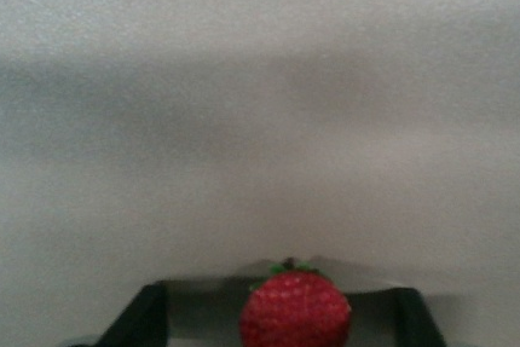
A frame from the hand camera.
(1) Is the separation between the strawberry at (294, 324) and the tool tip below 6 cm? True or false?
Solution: True
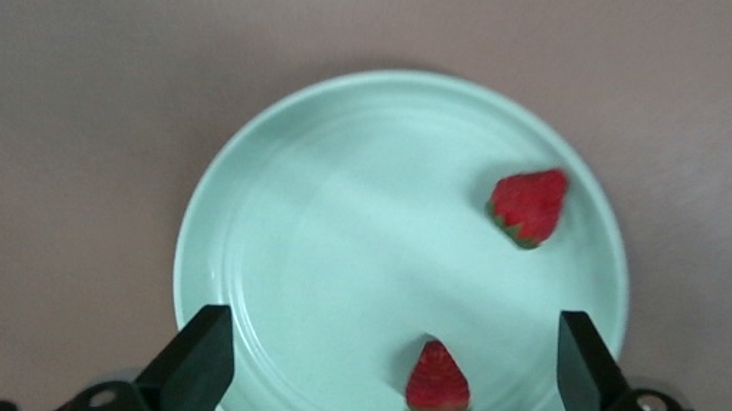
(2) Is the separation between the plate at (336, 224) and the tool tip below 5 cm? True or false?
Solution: False
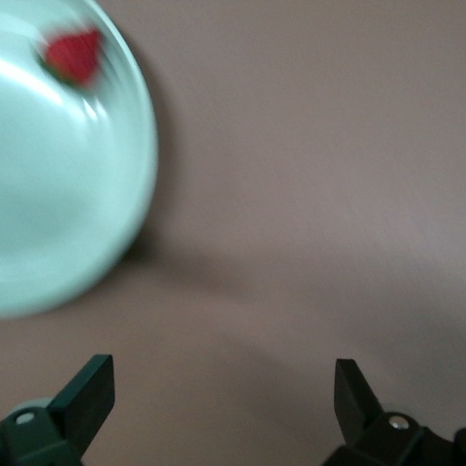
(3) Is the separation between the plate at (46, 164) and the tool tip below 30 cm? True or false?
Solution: True
